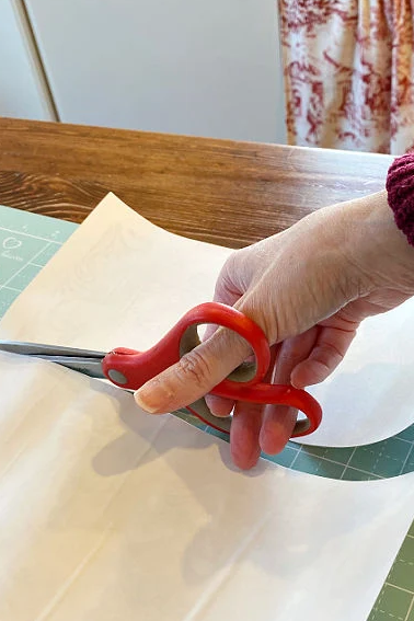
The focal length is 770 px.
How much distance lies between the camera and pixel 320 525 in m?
0.49

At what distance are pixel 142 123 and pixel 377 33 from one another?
2.07 feet

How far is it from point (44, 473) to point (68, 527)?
5 cm

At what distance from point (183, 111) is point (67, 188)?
929 millimetres

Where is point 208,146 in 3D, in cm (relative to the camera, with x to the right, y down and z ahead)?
(0, -19, 90)

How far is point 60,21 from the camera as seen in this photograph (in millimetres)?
1764

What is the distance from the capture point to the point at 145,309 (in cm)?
71

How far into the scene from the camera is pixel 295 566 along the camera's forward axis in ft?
1.55

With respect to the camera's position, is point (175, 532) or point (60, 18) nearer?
point (175, 532)

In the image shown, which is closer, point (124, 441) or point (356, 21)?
point (124, 441)

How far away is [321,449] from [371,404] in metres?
0.06

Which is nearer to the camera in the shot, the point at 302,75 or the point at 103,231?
the point at 103,231

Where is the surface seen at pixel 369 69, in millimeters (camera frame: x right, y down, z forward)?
(301, -443, 1441)

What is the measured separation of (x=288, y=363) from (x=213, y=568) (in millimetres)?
213

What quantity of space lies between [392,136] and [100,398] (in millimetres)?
1046

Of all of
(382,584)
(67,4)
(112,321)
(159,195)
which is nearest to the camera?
(382,584)

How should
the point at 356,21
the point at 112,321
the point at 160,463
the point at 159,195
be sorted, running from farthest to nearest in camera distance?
1. the point at 356,21
2. the point at 159,195
3. the point at 112,321
4. the point at 160,463

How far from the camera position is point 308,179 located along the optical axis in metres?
0.82

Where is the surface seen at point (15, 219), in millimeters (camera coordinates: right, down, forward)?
(-203, -96, 841)

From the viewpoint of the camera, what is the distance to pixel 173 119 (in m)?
1.78

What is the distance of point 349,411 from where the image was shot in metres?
0.59

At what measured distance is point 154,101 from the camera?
176 cm

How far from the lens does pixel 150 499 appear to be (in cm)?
53
